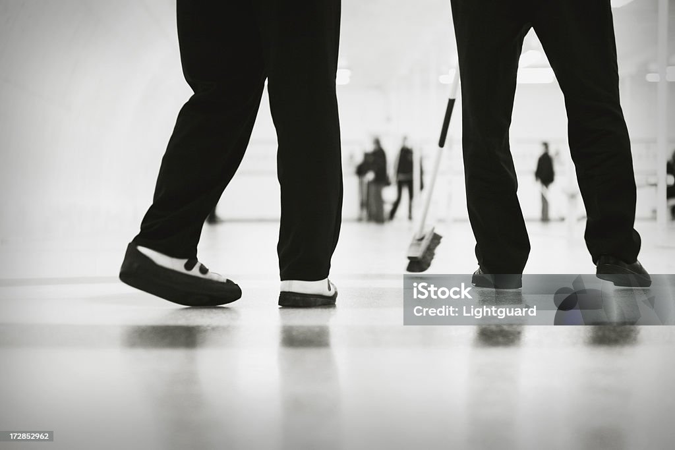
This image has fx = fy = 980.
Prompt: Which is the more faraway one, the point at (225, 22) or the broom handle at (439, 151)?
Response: The broom handle at (439, 151), by depth.

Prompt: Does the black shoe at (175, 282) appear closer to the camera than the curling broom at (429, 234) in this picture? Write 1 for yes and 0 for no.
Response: 1

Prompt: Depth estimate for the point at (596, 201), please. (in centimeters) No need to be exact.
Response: Roughly 262 centimeters.

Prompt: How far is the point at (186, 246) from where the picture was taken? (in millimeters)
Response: Maybe 2502 millimeters.

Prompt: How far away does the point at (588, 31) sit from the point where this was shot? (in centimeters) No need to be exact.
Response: It's 260 centimeters away.

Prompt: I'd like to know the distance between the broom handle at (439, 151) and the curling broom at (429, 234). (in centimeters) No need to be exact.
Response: Straight line: 44 centimeters.

